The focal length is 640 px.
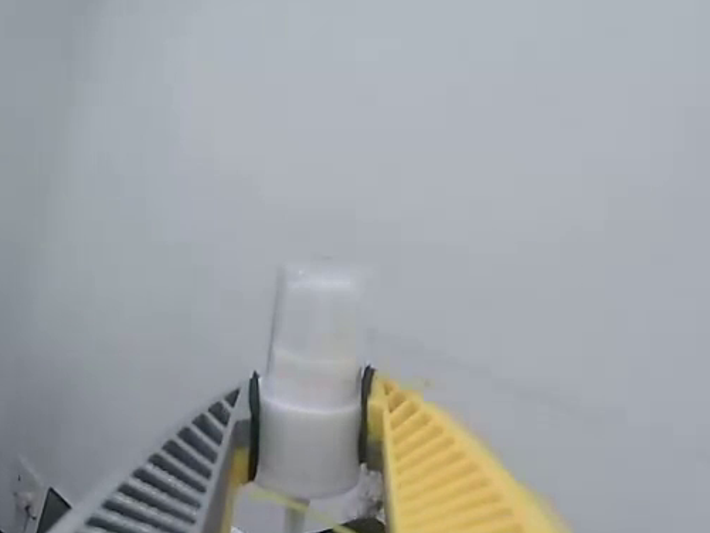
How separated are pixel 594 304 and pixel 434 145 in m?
0.168

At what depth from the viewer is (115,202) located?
688mm

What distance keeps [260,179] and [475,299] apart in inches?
9.19

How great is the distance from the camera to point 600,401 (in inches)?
16.35

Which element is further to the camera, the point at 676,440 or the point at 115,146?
the point at 115,146

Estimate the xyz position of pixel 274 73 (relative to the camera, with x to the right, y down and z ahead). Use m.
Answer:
(-0.073, -0.175, 0.588)

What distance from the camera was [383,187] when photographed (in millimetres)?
516

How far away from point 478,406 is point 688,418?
13.1 centimetres

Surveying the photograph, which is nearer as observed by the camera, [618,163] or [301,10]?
[618,163]

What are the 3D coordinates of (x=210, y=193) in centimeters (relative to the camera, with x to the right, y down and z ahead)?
(-13.9, -7.0, 61.6)

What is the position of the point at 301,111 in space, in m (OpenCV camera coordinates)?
(-0.047, -0.136, 0.568)

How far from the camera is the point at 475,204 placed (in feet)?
1.556

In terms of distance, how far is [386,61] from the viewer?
1.729 ft

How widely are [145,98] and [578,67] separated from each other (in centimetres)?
44.1

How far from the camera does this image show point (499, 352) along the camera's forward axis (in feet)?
1.490

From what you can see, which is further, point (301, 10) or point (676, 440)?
point (301, 10)

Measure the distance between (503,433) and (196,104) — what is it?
1.387 ft

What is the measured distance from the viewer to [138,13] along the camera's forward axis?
69.4cm

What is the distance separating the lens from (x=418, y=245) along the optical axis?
495 millimetres

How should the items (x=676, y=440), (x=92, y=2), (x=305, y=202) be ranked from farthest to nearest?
1. (x=92, y=2)
2. (x=305, y=202)
3. (x=676, y=440)

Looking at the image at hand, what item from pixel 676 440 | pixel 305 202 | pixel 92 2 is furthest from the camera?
pixel 92 2

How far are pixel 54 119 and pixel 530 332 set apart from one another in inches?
23.83

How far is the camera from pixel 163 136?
65.7 cm
